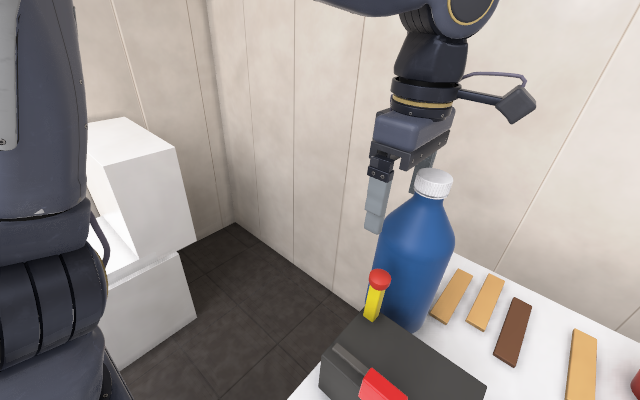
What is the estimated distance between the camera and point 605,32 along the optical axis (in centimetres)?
57.2

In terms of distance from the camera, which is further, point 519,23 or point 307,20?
point 307,20

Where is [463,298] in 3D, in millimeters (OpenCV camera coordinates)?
(259, 178, 519)

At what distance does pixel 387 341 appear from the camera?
357mm

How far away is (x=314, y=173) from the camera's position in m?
1.292

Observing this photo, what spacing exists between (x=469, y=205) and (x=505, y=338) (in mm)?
509

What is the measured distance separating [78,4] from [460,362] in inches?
60.44

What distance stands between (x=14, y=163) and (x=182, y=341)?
1340mm

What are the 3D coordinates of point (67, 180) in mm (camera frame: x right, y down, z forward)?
(-199, -15, 227)

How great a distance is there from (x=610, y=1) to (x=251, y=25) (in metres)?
1.117

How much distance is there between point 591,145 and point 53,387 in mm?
991

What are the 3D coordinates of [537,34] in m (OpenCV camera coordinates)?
(0.483, -0.367, 0.638)

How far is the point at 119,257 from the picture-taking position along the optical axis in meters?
1.061

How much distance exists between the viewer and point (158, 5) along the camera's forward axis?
1.197 meters

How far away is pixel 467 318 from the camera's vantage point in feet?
1.558

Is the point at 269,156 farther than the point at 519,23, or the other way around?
the point at 269,156

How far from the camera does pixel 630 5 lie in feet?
1.769

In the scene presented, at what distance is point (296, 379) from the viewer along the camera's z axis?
1182 mm

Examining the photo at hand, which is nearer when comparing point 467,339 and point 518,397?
point 518,397

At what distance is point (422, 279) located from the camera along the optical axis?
0.376 metres

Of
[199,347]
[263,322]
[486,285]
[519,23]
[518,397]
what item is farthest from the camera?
[263,322]

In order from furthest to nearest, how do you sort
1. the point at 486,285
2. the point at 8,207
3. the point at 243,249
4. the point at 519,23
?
1. the point at 243,249
2. the point at 519,23
3. the point at 486,285
4. the point at 8,207

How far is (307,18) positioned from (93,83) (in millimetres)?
880
